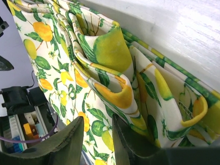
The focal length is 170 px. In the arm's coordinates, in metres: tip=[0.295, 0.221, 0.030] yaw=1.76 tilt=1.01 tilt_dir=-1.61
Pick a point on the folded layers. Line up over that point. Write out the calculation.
Folded layers: at (108, 67)
Spot straight below the gripper: (108, 114)
Offset right in the image ≈ 0.019 m
Offset up in the image ≈ 0.061 m
Image right, in the arm's axes = (cos(yaw), sin(yaw)) = (cos(1.76), sin(1.76)) = (-0.188, 0.982)
Image up, in the arm's axes = (-sin(yaw), cos(yaw)) = (-0.982, -0.188)
Move = offset right * image right + offset up * image up = 0.019 * (-0.188, 0.982) + 0.061 * (-0.982, -0.188) = (-0.063, 0.007) m
Target = tip + move = (0.295, 0.221) + (-0.063, 0.007) = (0.232, 0.228) m
Distance to move = sqrt((-0.063)^2 + 0.007^2) = 0.063 m
Lined up already (within 0.02 m)? 0.063 >= 0.02, so no
